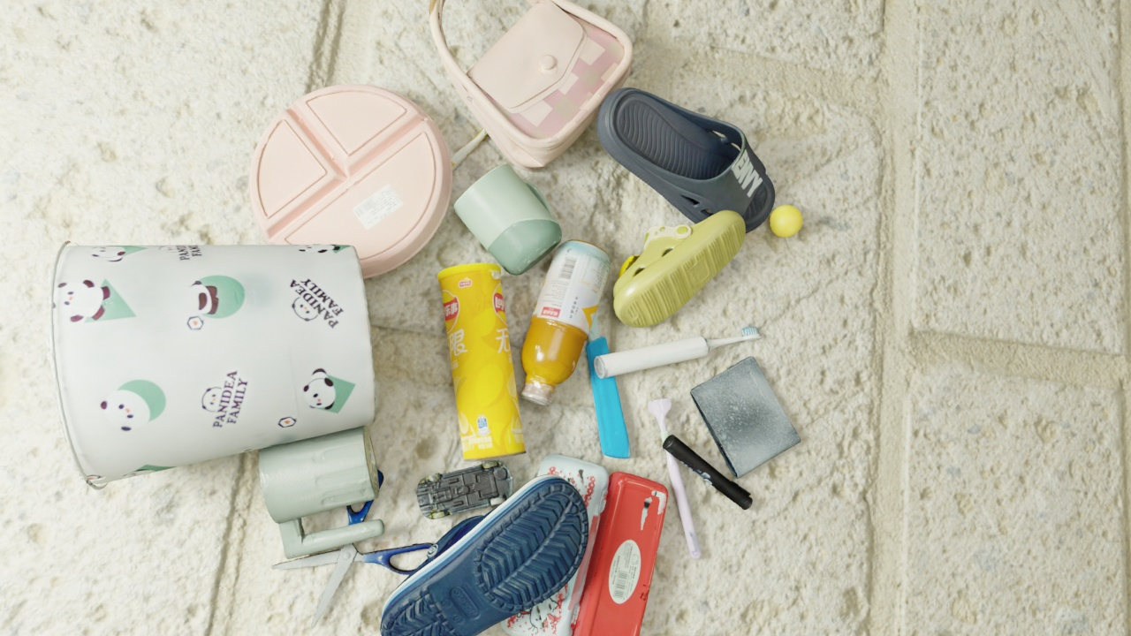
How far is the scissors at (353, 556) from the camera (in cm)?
86.3
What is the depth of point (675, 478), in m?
0.933
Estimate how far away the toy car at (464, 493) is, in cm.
88.7
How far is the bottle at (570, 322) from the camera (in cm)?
92.2
